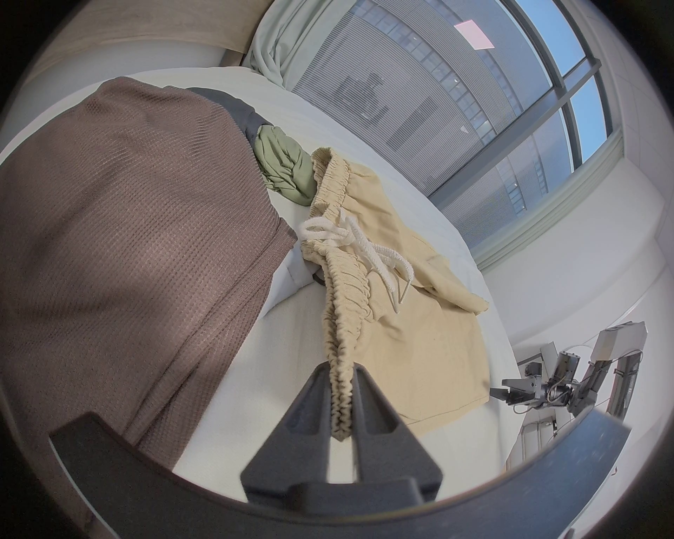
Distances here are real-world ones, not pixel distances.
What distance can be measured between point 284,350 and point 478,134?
1702 mm

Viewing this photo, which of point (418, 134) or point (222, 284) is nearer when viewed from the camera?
point (222, 284)

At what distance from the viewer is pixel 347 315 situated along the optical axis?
0.096 m

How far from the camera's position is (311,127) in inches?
17.82

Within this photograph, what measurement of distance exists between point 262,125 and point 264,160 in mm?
59

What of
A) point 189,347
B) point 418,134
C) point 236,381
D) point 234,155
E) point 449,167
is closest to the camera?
point 189,347

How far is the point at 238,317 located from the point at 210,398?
1.97 inches

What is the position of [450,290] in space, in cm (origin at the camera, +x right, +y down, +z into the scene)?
(18.9, 3.3, 27.1)

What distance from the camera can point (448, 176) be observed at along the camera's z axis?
121.8cm

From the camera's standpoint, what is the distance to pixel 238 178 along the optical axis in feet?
0.433

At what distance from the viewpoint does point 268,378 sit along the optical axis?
0.103 m

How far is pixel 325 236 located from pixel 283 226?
37 millimetres

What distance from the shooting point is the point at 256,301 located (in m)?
0.113

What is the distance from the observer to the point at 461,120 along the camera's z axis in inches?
34.07

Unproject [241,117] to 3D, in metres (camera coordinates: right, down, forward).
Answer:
(-0.114, -0.185, 0.163)

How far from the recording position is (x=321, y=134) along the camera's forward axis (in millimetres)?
461

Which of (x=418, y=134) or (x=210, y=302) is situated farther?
(x=418, y=134)

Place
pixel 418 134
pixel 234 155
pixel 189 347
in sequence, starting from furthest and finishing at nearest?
pixel 418 134
pixel 234 155
pixel 189 347

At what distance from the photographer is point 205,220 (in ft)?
0.323

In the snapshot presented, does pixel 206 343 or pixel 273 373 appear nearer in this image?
pixel 206 343

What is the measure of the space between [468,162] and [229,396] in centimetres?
174.1

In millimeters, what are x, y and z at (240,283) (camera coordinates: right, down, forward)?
(-58, 8, 102)

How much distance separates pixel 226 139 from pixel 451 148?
59.70 inches
